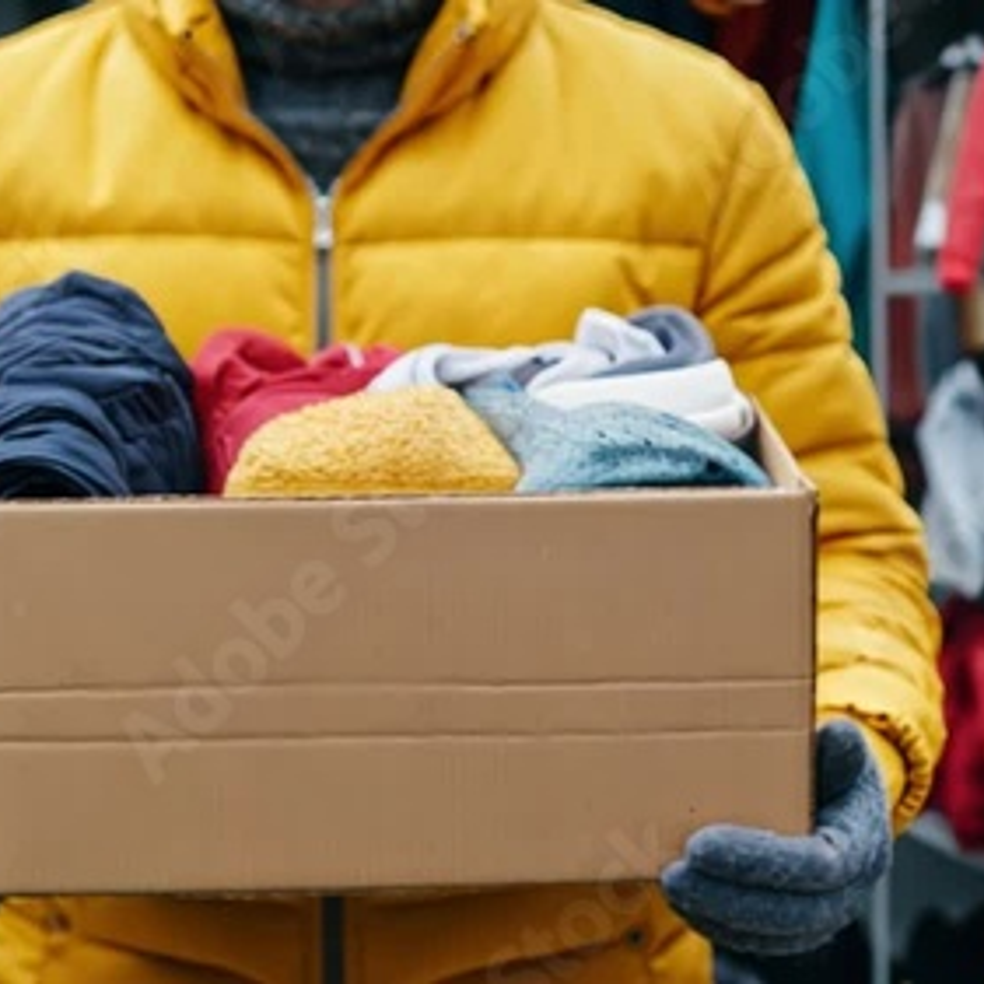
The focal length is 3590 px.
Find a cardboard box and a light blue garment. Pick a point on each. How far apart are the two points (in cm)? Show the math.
Cardboard box: pixel (309, 688), depth ≈ 157.3 cm
Light blue garment: pixel (607, 446), depth ≈ 163.1 cm
Difference across the image ≈ 17.1 cm
Depth difference = 163.1 - 157.3 = 5.8 cm
Distance = √(difference across the image² + depth difference²) = √(17.1² + 5.8²) = 18.1 cm
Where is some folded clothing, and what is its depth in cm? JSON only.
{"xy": [604, 369], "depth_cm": 178.1}
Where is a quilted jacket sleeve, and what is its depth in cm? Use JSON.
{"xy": [831, 446], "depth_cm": 192.4}
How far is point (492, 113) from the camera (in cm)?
196.0
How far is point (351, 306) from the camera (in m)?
1.952
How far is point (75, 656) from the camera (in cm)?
157.7
